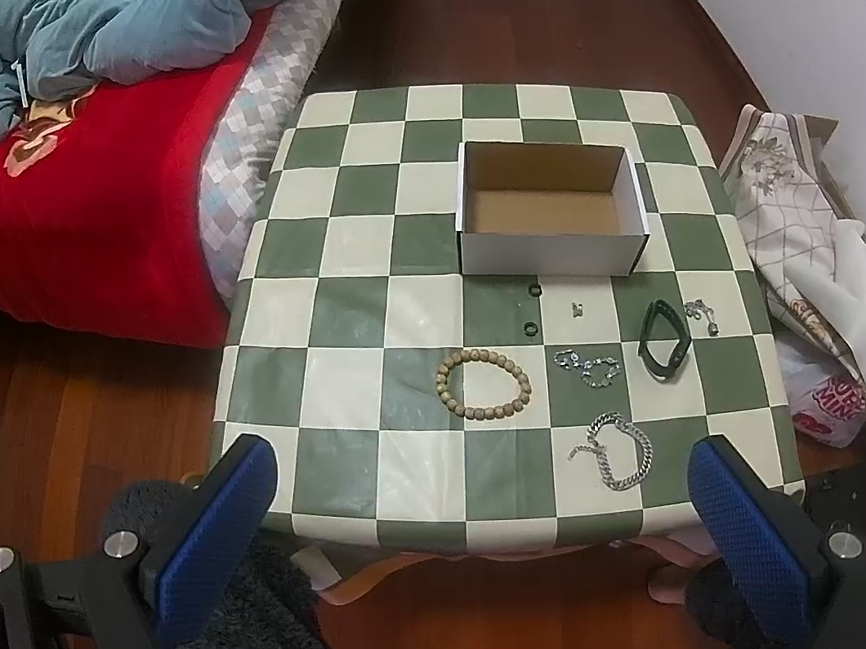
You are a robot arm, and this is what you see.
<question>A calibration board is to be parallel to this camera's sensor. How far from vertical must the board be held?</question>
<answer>around 63°</answer>
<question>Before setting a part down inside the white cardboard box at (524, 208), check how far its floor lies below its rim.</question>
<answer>around 68 mm</answer>
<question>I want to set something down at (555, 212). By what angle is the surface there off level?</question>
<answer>around 1°</answer>
